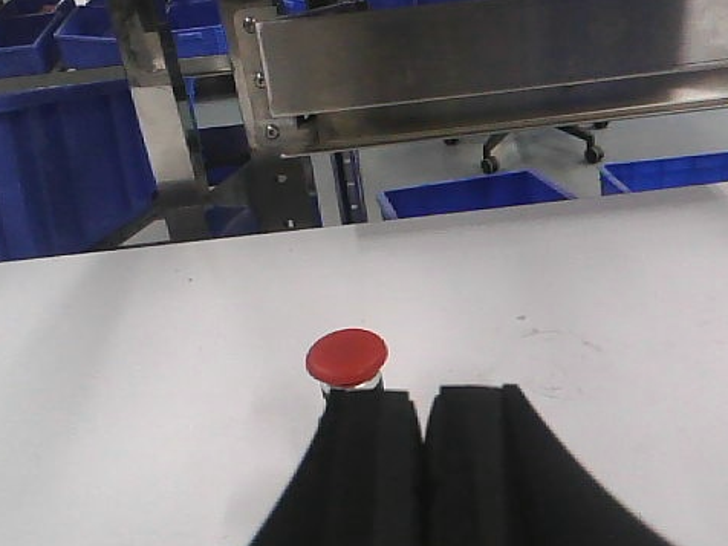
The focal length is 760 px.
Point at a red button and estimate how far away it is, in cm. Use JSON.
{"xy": [347, 357], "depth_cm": 35.2}
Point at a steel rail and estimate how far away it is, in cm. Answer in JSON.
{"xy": [575, 45], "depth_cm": 55.4}
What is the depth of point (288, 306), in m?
0.519
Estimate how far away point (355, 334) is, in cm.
36.6
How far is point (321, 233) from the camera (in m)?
0.606
